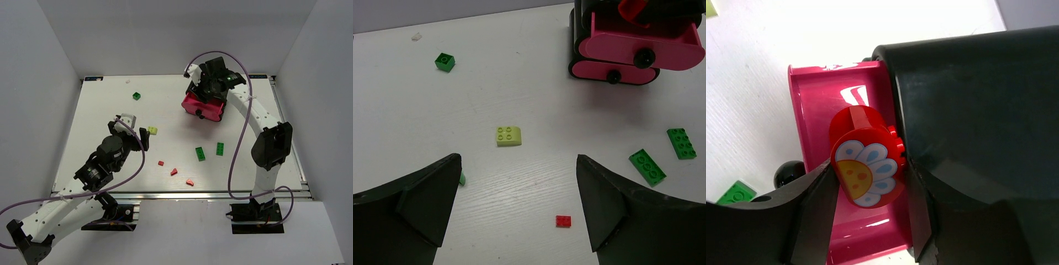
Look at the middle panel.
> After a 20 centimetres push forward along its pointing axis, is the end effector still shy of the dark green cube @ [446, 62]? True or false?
True
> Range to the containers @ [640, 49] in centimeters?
Approximately 33.2 centimetres
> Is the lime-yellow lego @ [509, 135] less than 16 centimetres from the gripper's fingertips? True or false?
False
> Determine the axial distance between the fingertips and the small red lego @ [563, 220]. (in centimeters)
Approximately 3.3 centimetres
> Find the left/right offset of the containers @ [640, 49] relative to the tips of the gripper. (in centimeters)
Right 18.2 centimetres
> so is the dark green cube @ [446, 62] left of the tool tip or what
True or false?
True
